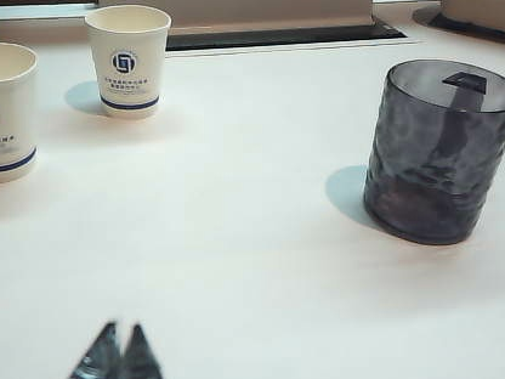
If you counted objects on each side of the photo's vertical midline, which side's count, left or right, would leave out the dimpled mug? left
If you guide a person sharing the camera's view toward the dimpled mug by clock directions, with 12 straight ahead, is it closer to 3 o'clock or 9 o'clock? 3 o'clock
